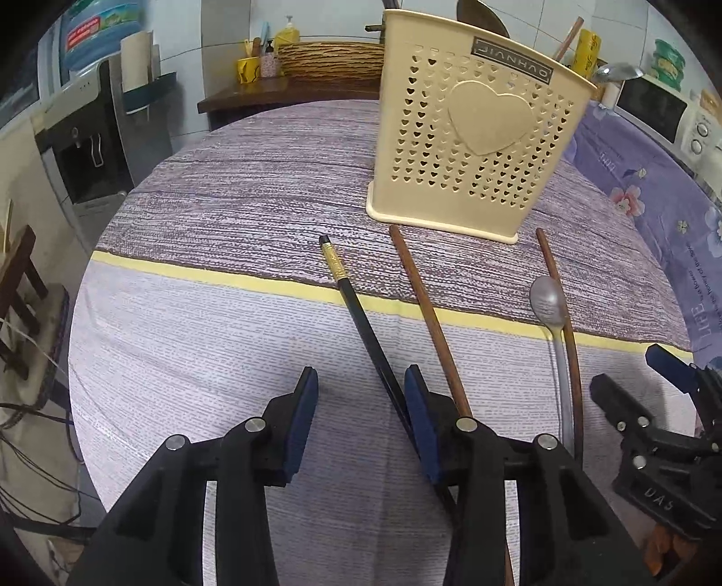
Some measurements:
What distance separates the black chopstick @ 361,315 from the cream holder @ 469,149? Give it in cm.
12.7

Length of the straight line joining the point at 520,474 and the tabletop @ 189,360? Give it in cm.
15.6

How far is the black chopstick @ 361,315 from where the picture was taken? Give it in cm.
15.1

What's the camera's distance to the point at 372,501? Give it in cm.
9.6

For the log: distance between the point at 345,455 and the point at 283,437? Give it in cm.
4.5

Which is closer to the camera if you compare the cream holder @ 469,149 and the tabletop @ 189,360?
tabletop

